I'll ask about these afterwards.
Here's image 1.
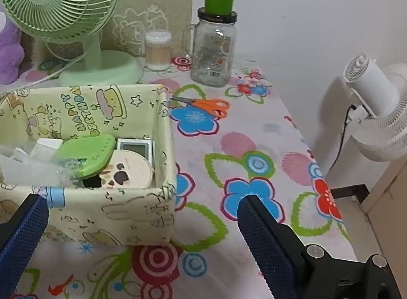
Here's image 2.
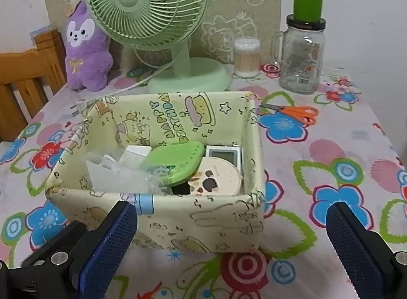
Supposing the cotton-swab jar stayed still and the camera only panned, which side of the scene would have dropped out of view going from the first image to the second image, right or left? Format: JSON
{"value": "right"}

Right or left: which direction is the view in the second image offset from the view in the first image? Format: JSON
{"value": "left"}

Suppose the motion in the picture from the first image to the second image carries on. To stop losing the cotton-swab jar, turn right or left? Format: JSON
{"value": "right"}

